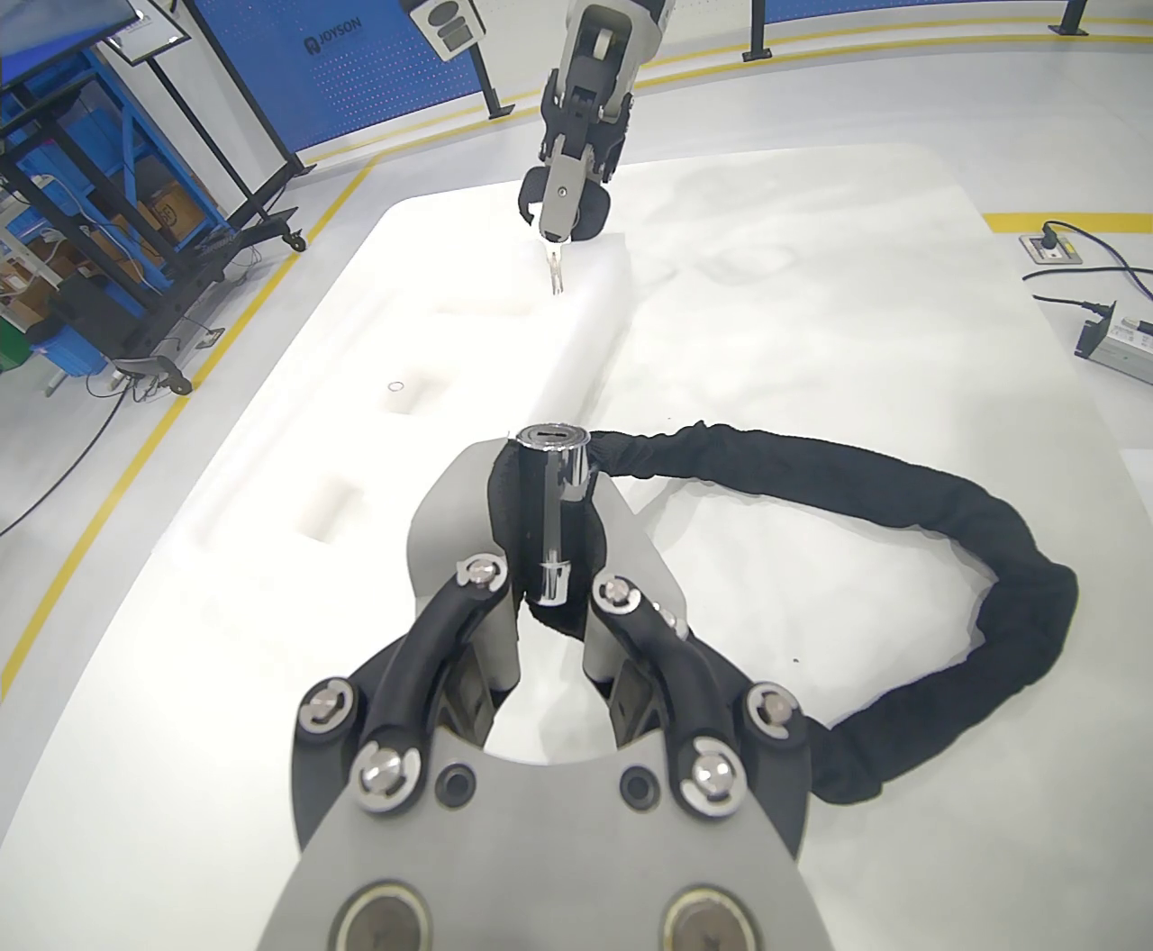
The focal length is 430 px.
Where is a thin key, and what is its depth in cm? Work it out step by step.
Position in the image: (550, 249)
Edge pixels: (553, 242), (555, 293)
Size in pixels = sqrt((555 - 553)^2 + (293 - 242)^2) = 51 px
Physical size: about 3.3 cm
Distance = focal length * physical size / size in pixels = 430 * 3.3 / 51 = 27.8 cm
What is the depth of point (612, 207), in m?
0.43
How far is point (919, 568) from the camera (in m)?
0.19
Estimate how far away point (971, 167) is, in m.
1.22
